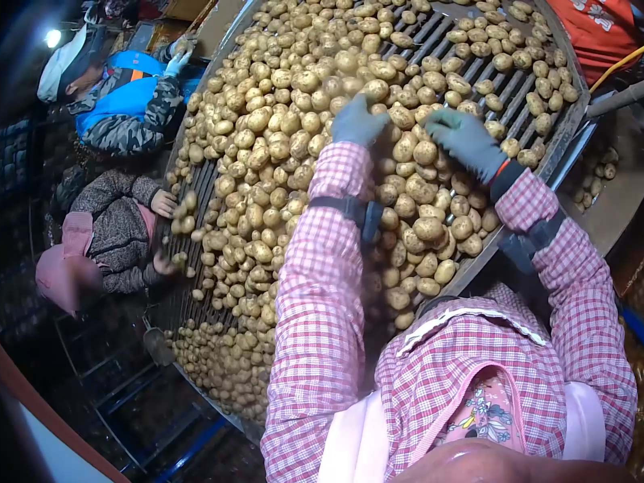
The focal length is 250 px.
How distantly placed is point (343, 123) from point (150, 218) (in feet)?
3.215

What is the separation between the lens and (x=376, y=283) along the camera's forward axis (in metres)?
0.520

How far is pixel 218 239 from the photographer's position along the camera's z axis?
71.9 centimetres

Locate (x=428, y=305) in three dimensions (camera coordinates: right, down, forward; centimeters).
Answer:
(22.5, 13.6, 47.9)

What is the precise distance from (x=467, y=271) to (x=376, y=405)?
368 millimetres

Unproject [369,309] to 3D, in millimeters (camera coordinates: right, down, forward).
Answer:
(108, 156, 544)

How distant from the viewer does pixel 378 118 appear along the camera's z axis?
0.392 metres

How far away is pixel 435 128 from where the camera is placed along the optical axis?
0.324m

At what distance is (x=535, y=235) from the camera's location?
0.789 feet

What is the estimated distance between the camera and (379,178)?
498 mm

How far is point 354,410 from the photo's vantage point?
0.649 ft

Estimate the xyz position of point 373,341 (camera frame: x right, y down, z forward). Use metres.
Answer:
(0.124, 0.245, 0.566)

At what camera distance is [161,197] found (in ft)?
2.733

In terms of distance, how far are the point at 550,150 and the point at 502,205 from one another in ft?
0.926

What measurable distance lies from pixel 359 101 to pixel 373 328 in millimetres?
499

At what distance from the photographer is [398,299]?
49.5 cm
